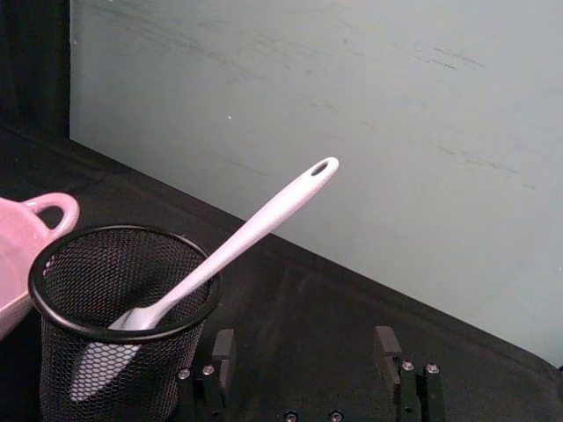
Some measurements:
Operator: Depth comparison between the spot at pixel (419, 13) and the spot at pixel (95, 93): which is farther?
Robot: The spot at pixel (95, 93)
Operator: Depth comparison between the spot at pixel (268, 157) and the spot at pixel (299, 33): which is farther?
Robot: The spot at pixel (268, 157)
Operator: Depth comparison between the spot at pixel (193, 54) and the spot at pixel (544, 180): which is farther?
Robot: The spot at pixel (193, 54)
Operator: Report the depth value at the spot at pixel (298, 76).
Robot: 666 mm
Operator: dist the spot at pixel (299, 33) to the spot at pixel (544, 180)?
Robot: 511 mm
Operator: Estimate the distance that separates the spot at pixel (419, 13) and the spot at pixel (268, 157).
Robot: 376 mm
